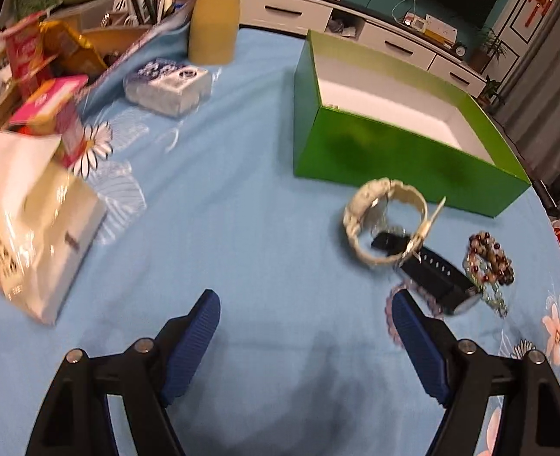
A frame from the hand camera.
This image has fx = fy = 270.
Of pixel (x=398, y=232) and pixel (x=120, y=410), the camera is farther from pixel (x=398, y=232).
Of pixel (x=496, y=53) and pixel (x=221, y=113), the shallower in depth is pixel (x=221, y=113).
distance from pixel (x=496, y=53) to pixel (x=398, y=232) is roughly 2.61 metres
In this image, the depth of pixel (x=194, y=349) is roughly 0.09 metres.
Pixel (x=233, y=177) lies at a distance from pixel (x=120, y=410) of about 0.18 metres.
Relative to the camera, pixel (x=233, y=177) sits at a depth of 0.21 metres.
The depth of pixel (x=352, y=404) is 0.13 metres.
